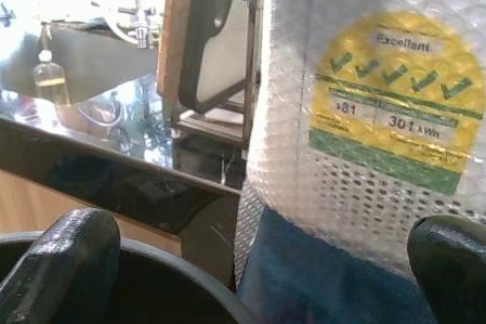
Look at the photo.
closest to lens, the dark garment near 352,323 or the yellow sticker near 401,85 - The yellow sticker.
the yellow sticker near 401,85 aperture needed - 8 centimetres.
